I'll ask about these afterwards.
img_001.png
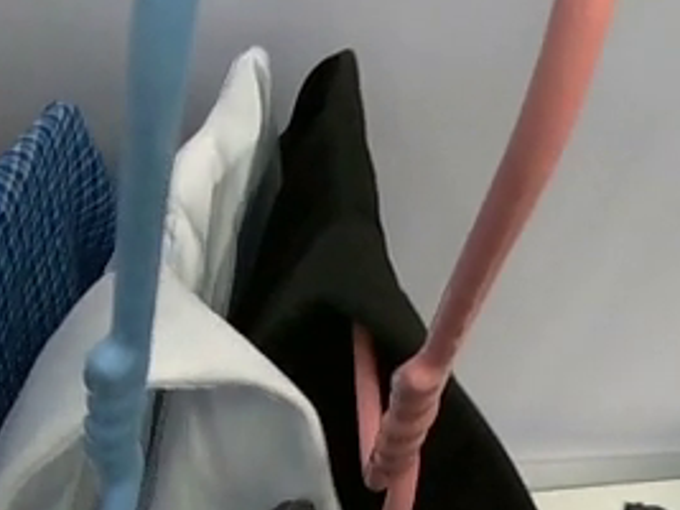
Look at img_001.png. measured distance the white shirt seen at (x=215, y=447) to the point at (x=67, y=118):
167 mm
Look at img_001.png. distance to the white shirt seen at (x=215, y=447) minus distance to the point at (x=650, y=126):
-276 mm
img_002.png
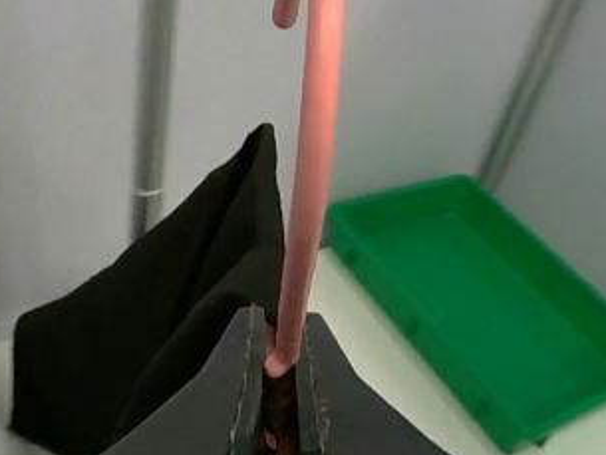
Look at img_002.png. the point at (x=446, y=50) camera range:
922 mm
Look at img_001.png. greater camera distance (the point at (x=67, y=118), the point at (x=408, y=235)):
The point at (x=408, y=235)
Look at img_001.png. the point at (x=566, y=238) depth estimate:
472 mm
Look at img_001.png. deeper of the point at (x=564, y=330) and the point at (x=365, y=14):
The point at (x=564, y=330)
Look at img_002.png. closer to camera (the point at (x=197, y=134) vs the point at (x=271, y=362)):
The point at (x=271, y=362)
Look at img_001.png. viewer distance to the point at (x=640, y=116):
415 mm
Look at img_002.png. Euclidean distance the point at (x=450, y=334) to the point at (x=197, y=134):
382 mm
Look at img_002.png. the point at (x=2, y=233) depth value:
727 mm
